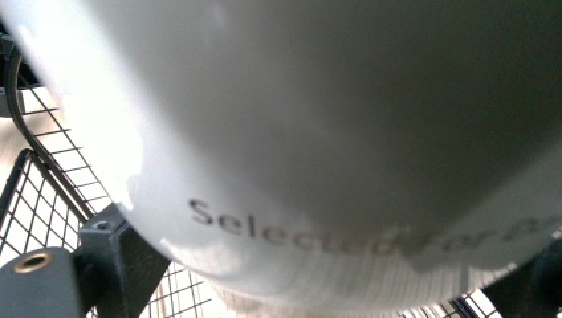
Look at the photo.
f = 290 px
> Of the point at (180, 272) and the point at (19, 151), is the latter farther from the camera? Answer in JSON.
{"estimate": true}
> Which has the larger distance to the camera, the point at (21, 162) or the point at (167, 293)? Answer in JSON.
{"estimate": "point at (167, 293)"}
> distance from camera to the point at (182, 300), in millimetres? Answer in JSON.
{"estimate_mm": 184}
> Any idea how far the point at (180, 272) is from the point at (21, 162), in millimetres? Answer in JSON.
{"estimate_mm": 113}
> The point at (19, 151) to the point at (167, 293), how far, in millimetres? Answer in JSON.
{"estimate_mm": 239}
